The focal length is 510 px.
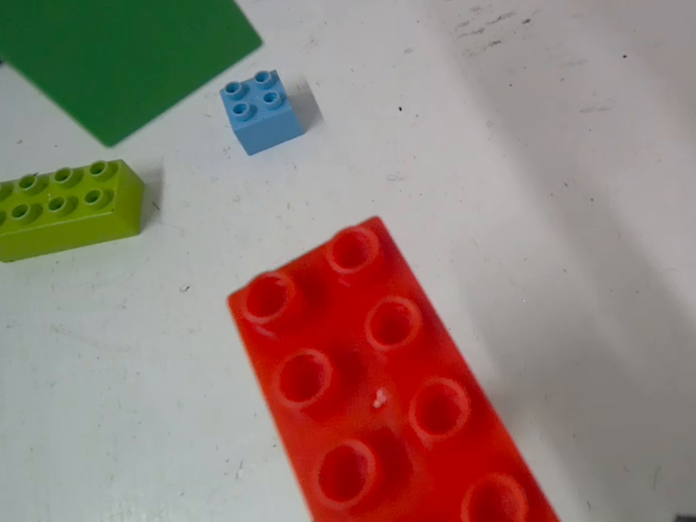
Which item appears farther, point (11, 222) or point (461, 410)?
point (11, 222)

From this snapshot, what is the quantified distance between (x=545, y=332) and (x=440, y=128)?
0.418 ft

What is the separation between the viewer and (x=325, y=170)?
294mm

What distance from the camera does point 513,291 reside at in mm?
232

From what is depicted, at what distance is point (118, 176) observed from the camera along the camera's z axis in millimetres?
295

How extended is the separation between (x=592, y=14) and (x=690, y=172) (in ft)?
0.423

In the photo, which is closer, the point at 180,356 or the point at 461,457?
the point at 461,457

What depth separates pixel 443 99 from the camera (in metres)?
0.298

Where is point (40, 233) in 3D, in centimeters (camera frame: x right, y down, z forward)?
(-13.7, -1.2, 29.4)

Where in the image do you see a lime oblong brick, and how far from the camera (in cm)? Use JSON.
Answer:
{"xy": [56, 210], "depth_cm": 28.9}

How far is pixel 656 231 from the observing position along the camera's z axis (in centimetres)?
22.6

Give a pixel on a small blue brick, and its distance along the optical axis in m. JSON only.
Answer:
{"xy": [261, 111], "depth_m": 0.297}

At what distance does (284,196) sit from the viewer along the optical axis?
292 millimetres

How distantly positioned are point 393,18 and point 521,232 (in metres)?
0.175

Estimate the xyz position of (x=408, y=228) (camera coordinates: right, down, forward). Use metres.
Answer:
(0.032, -0.015, 0.263)

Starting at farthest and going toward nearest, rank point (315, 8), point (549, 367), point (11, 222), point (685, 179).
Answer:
point (315, 8) > point (11, 222) > point (685, 179) > point (549, 367)

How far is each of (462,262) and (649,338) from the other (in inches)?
3.69

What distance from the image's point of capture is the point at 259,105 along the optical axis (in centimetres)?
30.0

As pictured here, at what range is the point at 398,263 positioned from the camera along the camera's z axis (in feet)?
0.323

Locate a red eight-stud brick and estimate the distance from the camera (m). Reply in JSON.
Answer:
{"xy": [388, 419], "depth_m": 0.085}
